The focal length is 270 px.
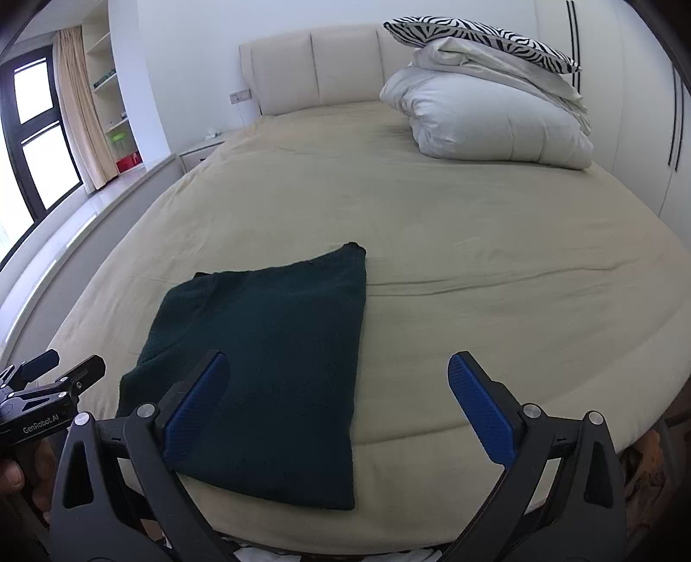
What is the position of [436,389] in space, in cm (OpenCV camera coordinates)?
(9.6, 10.7, 25.2)

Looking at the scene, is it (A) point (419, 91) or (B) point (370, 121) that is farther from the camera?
(B) point (370, 121)

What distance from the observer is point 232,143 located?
3.559 feet

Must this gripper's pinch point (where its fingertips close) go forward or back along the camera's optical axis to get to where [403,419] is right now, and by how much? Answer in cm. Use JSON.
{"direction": "forward", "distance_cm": 10.5}

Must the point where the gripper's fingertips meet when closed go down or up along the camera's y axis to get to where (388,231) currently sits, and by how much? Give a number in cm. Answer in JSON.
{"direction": "up", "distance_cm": 12.6}

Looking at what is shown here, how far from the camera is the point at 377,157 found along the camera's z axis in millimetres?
700

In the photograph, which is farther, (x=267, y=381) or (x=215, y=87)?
(x=215, y=87)

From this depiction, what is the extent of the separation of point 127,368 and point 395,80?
3.249ft

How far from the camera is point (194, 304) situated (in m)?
0.35

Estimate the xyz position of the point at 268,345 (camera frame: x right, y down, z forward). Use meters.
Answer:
(-0.081, 0.066, 0.283)

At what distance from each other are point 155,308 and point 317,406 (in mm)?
316

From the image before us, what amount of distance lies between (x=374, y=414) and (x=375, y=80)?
1829 millimetres

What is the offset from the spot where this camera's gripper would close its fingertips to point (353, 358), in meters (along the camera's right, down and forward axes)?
(0.009, 0.040, 0.146)

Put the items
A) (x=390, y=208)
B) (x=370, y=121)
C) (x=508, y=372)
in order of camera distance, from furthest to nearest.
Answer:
(x=370, y=121) → (x=390, y=208) → (x=508, y=372)

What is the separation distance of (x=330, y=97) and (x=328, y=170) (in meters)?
1.22

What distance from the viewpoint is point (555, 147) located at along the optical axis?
520mm

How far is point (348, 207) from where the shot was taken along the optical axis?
1.675 feet

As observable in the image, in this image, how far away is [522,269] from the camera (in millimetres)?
349

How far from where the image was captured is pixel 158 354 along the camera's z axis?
0.917 ft

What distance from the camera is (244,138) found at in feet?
3.71

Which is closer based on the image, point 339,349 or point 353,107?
point 339,349

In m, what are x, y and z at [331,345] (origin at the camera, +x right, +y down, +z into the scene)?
(-0.013, 0.063, 0.279)

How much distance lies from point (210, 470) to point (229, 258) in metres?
0.33

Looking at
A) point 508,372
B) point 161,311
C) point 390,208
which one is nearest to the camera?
point 508,372

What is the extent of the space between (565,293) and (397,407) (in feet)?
1.01

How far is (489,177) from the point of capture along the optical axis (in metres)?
0.56

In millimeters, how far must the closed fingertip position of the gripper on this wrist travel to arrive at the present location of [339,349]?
151
